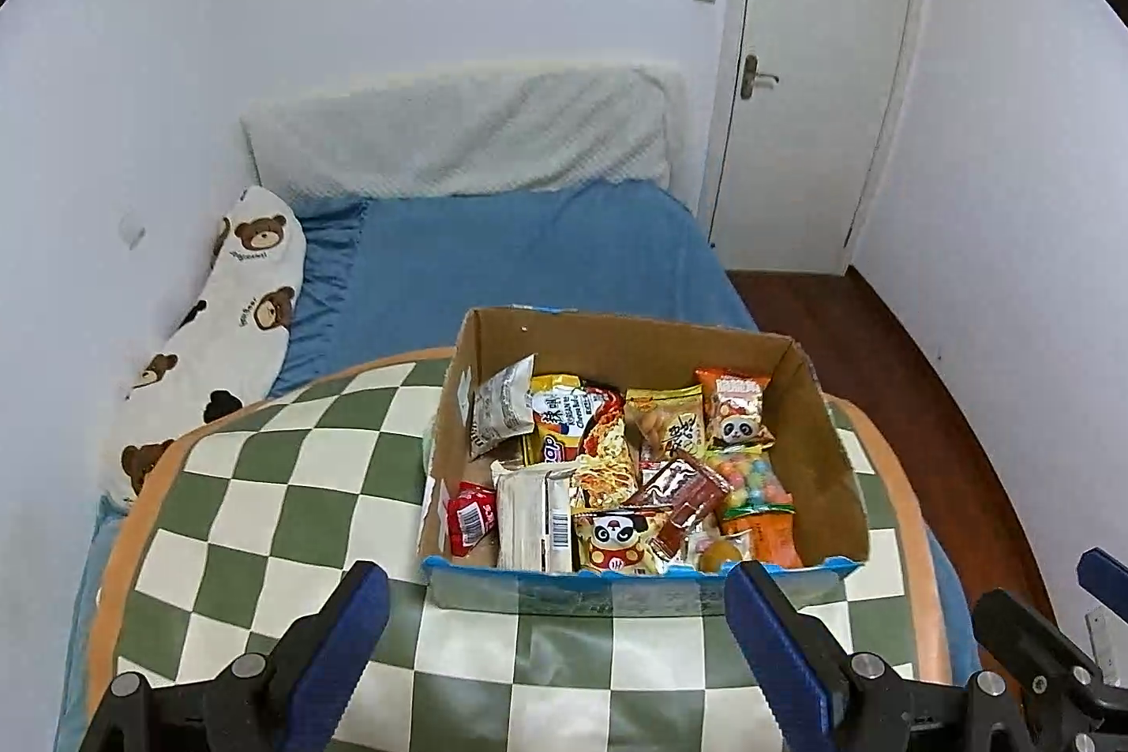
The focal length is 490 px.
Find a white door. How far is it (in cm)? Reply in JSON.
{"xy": [811, 77], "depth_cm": 133.0}
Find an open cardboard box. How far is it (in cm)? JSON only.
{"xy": [631, 342], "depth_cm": 47.0}
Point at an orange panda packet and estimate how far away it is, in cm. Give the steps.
Location: (733, 409)
Edge pixels: (731, 372), (737, 447)
Span in pixels = sqrt((737 - 731)^2 + (447 - 372)^2) = 75 px
Physical span ≈ 7.8 cm
Depth = focal length * physical span / span in pixels = 490 * 7.8 / 75 = 51.0 cm
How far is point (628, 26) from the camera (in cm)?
120.4
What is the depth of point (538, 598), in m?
0.340
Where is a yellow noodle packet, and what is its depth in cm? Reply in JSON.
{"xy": [606, 449], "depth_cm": 43.7}
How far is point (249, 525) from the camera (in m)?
0.397
